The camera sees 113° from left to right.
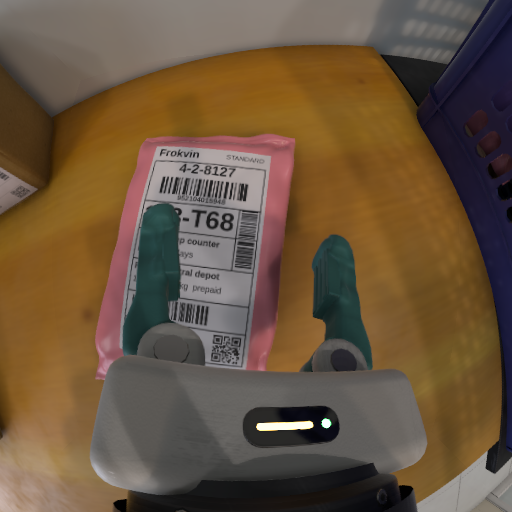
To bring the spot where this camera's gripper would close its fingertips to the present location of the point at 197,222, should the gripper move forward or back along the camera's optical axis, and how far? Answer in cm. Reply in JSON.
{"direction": "forward", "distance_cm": 2.3}

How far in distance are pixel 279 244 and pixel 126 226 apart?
0.306 feet

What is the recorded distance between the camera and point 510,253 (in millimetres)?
152

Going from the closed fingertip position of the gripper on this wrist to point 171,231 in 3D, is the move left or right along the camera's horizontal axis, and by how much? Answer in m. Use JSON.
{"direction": "left", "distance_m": 0.031}

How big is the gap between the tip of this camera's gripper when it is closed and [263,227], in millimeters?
27

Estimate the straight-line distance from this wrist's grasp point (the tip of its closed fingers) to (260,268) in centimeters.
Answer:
2.7

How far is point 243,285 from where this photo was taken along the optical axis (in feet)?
0.465

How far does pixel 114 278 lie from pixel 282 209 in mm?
110

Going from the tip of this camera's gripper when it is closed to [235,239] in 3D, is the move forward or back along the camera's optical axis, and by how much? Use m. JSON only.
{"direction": "forward", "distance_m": 0.023}

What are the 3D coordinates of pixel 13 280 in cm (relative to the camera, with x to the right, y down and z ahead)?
(-22.4, 2.3, 16.5)

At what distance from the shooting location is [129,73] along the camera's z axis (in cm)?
19.5

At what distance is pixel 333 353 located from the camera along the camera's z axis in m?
0.072

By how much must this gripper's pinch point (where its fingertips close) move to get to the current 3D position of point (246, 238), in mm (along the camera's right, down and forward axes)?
(-3, -1, 23)

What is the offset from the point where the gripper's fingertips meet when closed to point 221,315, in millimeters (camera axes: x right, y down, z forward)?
(-16, 41, 16)

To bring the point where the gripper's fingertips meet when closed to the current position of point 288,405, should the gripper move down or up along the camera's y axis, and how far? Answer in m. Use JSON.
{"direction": "down", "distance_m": 0.037}

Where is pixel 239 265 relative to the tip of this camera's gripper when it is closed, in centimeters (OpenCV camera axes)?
(-0.6, 1.4, 2.1)

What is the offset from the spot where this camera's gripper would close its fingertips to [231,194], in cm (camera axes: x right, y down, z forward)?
(-1.2, -2.7, 2.7)

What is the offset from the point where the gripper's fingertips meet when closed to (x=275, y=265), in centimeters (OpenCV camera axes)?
(1.4, 1.4, 2.5)

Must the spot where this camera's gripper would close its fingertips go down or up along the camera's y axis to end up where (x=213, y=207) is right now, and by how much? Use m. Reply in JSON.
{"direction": "up", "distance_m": 0.019}

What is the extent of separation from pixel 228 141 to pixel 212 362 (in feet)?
0.460
